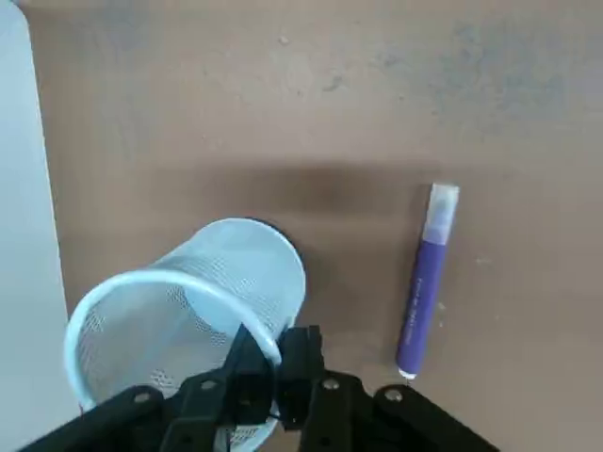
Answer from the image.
Please tell me the depth of the surface at (312, 267) as seen from the camera. (Unit: mm)
237 mm
Need depth of the purple marker at (424, 283) from the camera. (Unit: mm)
230 mm
Tell me the distance between the camera and the surface at (428, 201). (Unit: mm)
223 mm
